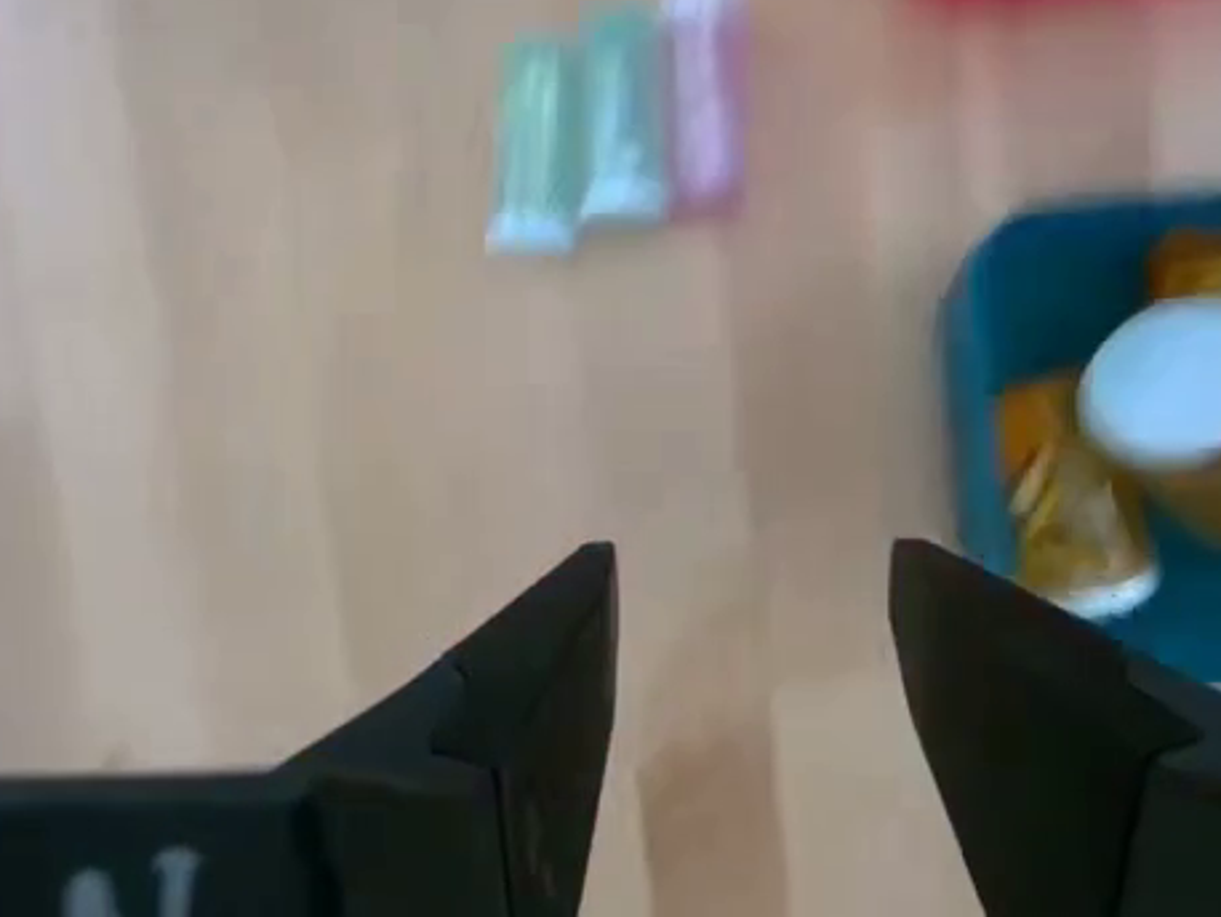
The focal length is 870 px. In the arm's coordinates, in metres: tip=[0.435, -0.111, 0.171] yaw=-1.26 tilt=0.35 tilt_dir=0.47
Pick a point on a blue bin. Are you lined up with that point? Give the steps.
Blue bin: pixel (1219, 465)
Where the gripper would land: (748, 487)
Offset right in the image: about 0.120 m
Offset up in the image: about 0.011 m
Image right, in the arm's axes = (cos(yaw), sin(yaw)) = (cos(-1.26), sin(-1.26)) = (0.306, -0.952)
Image up, in the arm's axes = (-sin(yaw), cos(yaw)) = (0.952, 0.306)
Move = offset right * image right + offset up * image up = 0.120 * (0.306, -0.952) + 0.011 * (0.952, 0.306) = (0.047, -0.111) m
New position = tip + move = (0.435, -0.111) + (0.047, -0.111) = (0.482, -0.222) m
Length of the move = sqrt(0.047^2 + (-0.111)^2) = 0.121 m
Lined up (within 0.02 m)? 0.121 >= 0.02, so no
